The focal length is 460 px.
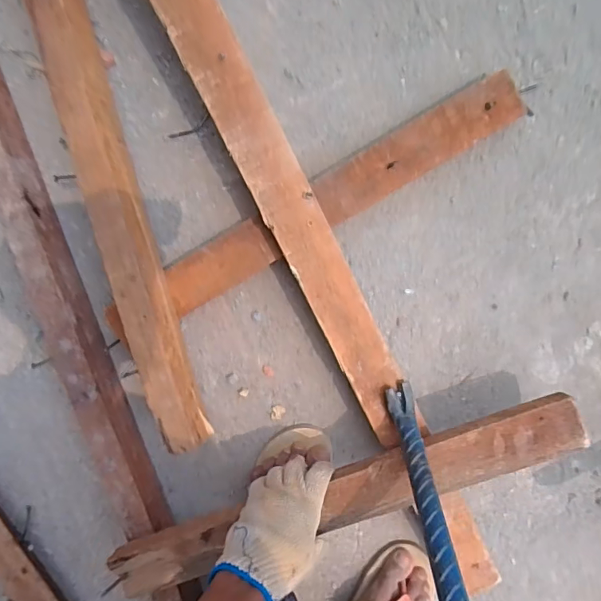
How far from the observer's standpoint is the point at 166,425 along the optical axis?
0.48m

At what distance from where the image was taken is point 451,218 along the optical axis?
529 millimetres

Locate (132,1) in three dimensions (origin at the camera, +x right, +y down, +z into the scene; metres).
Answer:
(-0.186, -0.331, 0.510)

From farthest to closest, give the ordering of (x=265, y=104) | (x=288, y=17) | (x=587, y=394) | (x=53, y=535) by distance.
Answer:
(x=53, y=535)
(x=587, y=394)
(x=288, y=17)
(x=265, y=104)

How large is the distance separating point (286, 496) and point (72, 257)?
1.223 ft

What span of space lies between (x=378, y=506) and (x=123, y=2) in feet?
2.02

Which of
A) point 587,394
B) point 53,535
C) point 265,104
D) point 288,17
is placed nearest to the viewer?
point 265,104

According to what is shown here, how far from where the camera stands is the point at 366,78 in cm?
51.0

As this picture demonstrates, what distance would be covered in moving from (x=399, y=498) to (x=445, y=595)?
0.13 metres

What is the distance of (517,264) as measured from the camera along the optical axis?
1.752ft

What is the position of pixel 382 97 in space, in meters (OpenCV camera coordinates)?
(0.091, -0.226, 0.512)

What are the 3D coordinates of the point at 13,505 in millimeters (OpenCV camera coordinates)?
(-391, 279, 625)

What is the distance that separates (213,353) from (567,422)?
39.9 centimetres

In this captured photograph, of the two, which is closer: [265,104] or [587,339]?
[265,104]

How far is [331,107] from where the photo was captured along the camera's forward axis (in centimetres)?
51.7

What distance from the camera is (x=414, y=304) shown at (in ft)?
1.80

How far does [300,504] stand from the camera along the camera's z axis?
452mm

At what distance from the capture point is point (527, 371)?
0.56m

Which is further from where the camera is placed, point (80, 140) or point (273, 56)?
point (273, 56)

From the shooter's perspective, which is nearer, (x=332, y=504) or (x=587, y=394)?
(x=332, y=504)

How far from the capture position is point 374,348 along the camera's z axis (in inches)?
19.51

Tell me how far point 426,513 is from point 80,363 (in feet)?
1.30

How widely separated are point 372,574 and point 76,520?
402 mm
